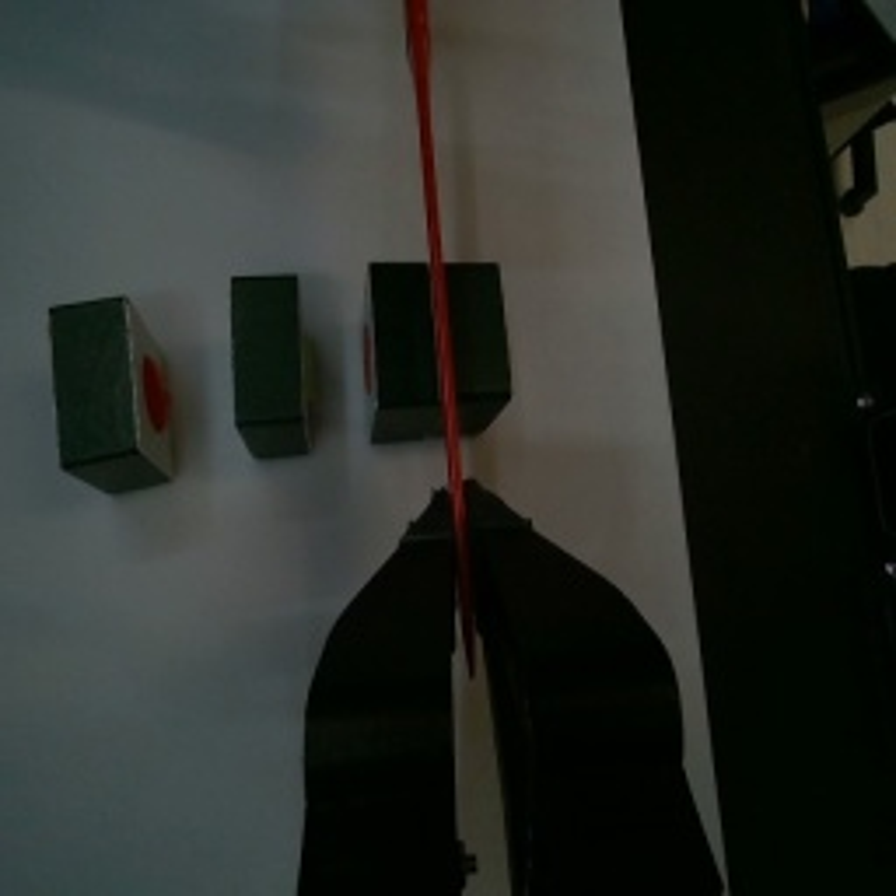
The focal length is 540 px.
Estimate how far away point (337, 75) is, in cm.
20.4
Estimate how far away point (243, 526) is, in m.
0.171
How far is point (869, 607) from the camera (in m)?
0.201
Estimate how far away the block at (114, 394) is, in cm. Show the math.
Actual size ≈ 3.0 cm
Opposite edges: (58, 399), (166, 391)
Size in the image = √((166 − 58)² + (399 − 391)²) = 108 px
Depth = focal length × actual size / size in the image = 540 × 3.0 / 108 = 15.0 cm
